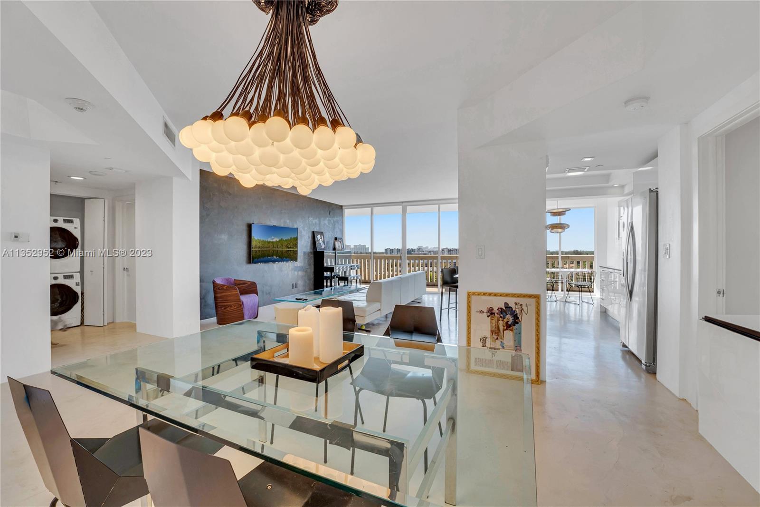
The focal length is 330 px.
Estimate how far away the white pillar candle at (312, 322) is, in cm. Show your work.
Edges: (314, 306), (314, 356)
Real size ≈ 23.8 cm
Apparent size = 356 - 306 = 50 px
Distance = focal length × real size / apparent size = 330 × 23.8 / 50 = 157.1 cm
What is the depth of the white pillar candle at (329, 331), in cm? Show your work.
Edges: (330, 306), (330, 363)
Real size ≈ 25.3 cm
Apparent size = 363 - 306 = 57 px
Distance = focal length × real size / apparent size = 330 × 25.3 / 57 = 146.5 cm
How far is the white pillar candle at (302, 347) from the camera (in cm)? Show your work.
Edges: (301, 326), (301, 366)
Real size ≈ 17.4 cm
Apparent size = 366 - 326 = 40 px
Distance = focal length × real size / apparent size = 330 × 17.4 / 40 = 143.5 cm
